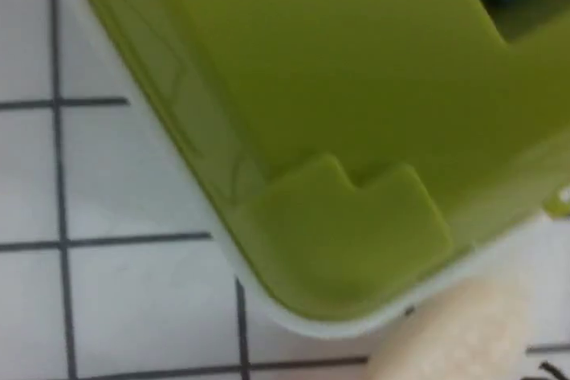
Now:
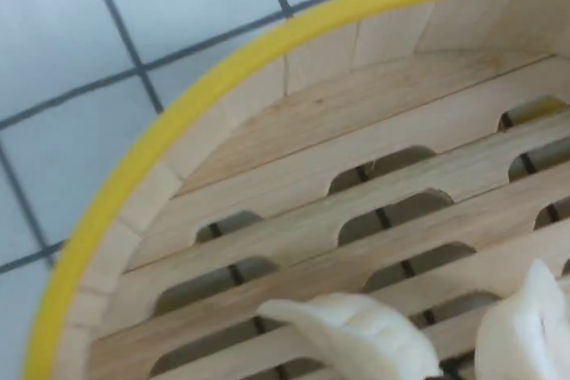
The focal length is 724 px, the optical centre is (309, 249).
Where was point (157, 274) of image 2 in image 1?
out of view
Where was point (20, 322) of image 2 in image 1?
out of view
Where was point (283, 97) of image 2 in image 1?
out of view
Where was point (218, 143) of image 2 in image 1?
out of view
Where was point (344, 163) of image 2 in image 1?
out of view
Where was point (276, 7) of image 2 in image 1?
out of view
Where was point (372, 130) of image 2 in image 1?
out of view
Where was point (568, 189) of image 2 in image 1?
out of view
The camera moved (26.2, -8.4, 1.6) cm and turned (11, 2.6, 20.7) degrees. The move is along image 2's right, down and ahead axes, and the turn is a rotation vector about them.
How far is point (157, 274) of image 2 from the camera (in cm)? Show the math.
Same point in image 1: out of view, so can't triangulate
Estimated depth ≈ 18.7 cm
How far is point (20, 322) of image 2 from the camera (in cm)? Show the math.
Same point in image 1: out of view, so can't triangulate
Estimated depth ≈ 21.2 cm
